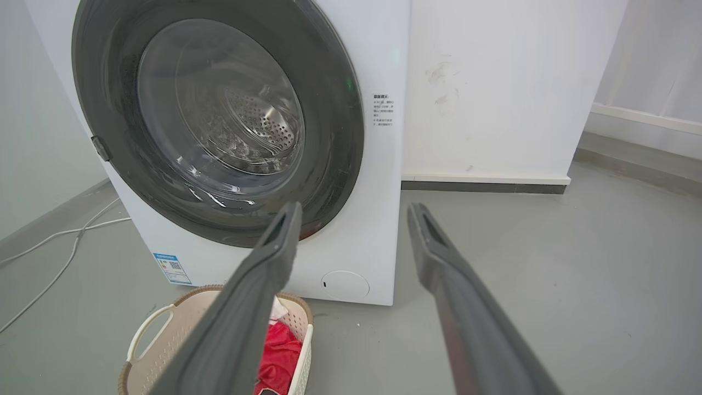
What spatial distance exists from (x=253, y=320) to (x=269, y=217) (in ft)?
1.490

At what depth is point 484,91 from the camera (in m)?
0.915

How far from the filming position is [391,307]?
0.684 meters

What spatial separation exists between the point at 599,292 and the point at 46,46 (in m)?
1.290

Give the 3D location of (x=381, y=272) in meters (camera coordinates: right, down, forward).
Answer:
(0.073, 0.170, 0.593)

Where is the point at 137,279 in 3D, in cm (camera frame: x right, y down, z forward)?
(-63.9, 25.8, 80.7)

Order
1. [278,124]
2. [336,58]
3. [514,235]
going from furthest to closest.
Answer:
[514,235], [278,124], [336,58]

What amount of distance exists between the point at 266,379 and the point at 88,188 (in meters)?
1.291

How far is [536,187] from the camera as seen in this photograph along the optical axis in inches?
41.63

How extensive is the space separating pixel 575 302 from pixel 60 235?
1730 millimetres

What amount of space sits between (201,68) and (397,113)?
0.337 m

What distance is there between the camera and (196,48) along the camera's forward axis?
42.5cm

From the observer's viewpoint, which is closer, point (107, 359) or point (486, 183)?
point (107, 359)

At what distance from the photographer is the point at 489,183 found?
1.076 meters

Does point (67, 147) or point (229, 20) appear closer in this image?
point (229, 20)

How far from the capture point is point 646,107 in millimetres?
1126

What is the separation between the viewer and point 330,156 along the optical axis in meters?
0.418

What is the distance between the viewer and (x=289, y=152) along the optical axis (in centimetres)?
53.1

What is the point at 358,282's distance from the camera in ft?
2.041

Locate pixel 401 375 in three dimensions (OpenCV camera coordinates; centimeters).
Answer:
(11.1, 37.2, 55.0)

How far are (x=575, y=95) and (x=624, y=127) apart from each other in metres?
0.670

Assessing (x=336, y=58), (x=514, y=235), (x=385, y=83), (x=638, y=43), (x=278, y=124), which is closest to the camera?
(x=336, y=58)

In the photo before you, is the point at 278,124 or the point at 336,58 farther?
the point at 278,124
